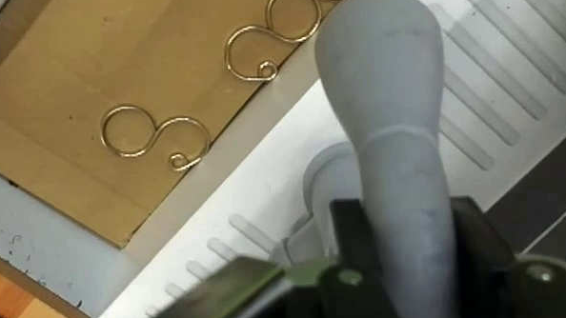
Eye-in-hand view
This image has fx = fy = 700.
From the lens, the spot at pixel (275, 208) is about 36.1 centimeters away.
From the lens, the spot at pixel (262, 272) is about 12.3 centimeters away.
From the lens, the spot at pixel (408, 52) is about 17.0 centimeters away.
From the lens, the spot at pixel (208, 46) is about 42.9 centimeters away.
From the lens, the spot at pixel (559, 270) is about 13.0 centimeters away.
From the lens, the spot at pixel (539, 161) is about 37.2 centimeters away.
